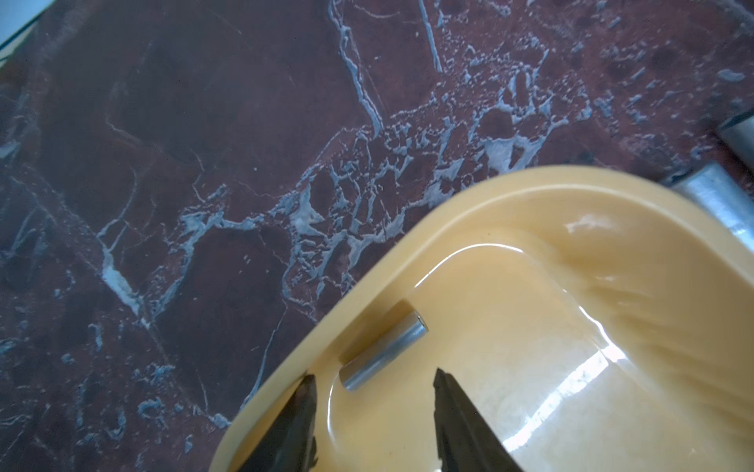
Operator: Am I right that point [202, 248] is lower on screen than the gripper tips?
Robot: Nope.
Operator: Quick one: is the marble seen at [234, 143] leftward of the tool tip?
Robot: Yep.
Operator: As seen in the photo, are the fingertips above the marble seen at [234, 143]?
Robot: Nope.
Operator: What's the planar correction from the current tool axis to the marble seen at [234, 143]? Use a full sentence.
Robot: To center the marble seen at [234, 143] on the tool axis, the gripper moves 8.0 centimeters to the left and 6.4 centimeters up.
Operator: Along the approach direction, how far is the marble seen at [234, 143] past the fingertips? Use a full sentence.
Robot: Depth-wise, along the approach, the marble seen at [234, 143] lies in front of the fingers by 9.2 centimeters.
